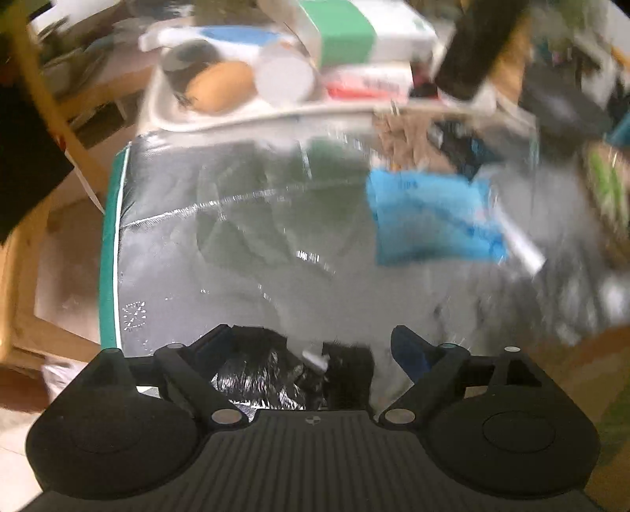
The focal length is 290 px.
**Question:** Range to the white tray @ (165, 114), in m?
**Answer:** It's about 0.237 meters away.

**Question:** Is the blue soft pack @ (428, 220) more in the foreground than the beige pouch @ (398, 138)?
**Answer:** Yes

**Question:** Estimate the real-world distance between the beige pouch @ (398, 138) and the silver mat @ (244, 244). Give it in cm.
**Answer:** Estimated: 16.9 centimeters.

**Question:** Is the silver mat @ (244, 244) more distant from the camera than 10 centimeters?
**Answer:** Yes

